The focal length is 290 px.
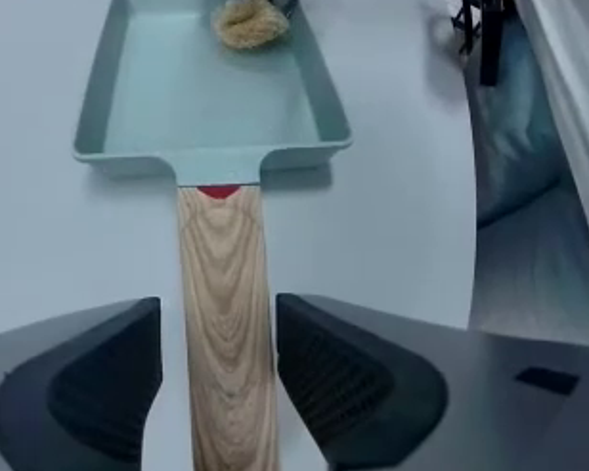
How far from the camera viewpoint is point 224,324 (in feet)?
0.332

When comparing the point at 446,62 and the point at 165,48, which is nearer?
the point at 165,48

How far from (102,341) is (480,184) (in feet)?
0.835

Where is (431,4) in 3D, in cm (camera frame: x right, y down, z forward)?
(19.1, -27.0, 28.5)

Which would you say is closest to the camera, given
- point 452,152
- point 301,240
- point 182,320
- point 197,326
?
point 197,326

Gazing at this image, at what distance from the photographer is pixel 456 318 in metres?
0.174

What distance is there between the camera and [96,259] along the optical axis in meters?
0.132

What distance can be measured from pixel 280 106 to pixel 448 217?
0.449ft

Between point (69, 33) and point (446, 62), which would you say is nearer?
point (69, 33)

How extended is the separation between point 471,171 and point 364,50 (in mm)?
135

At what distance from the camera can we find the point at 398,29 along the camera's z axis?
0.249 meters

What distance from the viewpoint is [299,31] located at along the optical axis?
0.190 m

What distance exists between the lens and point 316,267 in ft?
0.533

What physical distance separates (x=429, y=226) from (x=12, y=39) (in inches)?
15.12

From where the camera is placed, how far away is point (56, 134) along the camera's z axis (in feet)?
0.457

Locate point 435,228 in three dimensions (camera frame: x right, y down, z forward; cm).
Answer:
(9.1, -0.2, 18.9)

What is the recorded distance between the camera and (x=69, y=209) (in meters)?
0.133
